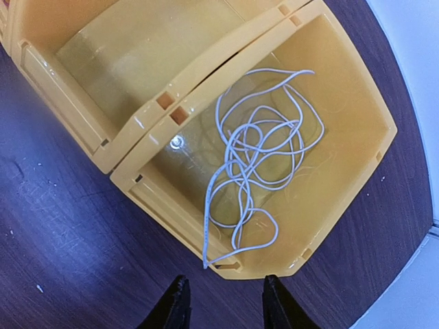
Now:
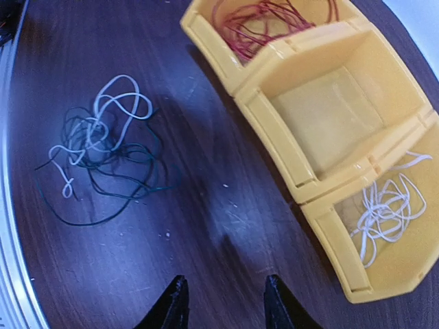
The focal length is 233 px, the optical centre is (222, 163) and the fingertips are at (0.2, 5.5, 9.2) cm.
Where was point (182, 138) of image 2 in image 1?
out of view
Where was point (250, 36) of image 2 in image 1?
out of view
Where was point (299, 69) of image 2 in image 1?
out of view
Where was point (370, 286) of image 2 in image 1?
[238, 264]
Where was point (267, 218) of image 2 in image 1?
[92, 191]
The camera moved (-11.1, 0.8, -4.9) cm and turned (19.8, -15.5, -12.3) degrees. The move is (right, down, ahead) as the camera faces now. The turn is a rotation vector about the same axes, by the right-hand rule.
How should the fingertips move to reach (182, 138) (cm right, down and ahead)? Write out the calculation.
Same point in image 1: out of view, so can't triangulate
Estimated depth ≈ 23.9 cm
Right of the camera = (x - centre x) * depth / focal length = (182 - 222) * 23.9 / 233 = -4.1 cm
Down from the camera = (y - centre y) * depth / focal length = (138 - 163) * 23.9 / 233 = -2.6 cm
From the fingertips = (right, down, depth) - fingertips = (-4.1, -2.6, 23.9) - (0.2, 5.5, 9.2) = (-4.3, -8.1, 14.7) cm
Between the fingers? no
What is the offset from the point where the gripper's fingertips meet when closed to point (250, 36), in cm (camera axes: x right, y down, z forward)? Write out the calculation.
Same point in image 1: out of view, so can't triangulate
Estimated depth ≈ 25.8 cm
Right of the camera ≈ 3.4 cm
Down from the camera ≈ -15.6 cm
From the fingertips = (right, down, depth) - fingertips = (3.4, -15.6, 25.8) - (0.2, 5.5, 9.2) = (3.2, -21.1, 16.6) cm
Between the fingers? no
